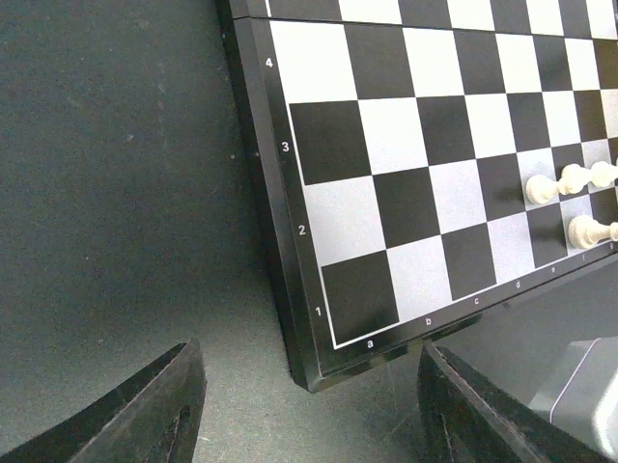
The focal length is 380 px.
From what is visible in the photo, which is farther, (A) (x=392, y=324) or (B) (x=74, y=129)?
(A) (x=392, y=324)

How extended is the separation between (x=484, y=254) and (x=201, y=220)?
13.3 cm

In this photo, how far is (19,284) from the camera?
115 millimetres

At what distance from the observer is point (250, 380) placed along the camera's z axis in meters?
0.146

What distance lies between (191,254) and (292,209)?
1.58 inches

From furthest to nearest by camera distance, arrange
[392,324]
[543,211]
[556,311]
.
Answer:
[556,311] > [543,211] > [392,324]

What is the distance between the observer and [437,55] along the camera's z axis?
17.5cm

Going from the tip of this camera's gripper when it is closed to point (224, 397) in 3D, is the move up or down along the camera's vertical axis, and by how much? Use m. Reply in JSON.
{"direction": "down", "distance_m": 0.029}

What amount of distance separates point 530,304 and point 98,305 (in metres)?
0.224

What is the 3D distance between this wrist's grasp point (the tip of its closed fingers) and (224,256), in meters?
0.063

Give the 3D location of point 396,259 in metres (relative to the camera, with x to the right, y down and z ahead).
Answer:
(0.036, 0.011, 0.160)

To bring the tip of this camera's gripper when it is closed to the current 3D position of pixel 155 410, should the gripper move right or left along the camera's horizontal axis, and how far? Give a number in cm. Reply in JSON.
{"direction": "left", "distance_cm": 2.9}

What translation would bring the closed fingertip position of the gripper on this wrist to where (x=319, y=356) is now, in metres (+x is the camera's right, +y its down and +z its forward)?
(0.002, 0.013, 0.047)

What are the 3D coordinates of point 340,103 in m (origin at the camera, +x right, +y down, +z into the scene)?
(0.012, -0.052, 0.151)

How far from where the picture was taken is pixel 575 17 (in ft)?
0.747

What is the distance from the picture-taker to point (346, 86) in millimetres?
152

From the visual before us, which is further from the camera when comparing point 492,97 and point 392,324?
point 492,97

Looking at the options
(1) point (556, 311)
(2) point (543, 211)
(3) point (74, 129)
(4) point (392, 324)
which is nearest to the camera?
(3) point (74, 129)

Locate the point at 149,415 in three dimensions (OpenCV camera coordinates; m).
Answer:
(-0.028, 0.032, 0.065)

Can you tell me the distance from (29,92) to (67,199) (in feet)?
0.115

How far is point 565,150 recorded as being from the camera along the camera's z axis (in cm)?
21.7

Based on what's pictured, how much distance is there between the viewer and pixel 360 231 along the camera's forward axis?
0.152 metres

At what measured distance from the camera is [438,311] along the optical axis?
16.9cm

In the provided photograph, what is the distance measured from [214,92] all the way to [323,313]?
94mm

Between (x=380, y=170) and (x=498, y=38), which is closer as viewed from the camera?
(x=380, y=170)

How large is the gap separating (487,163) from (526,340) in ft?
0.361

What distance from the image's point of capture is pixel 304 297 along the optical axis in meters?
0.141
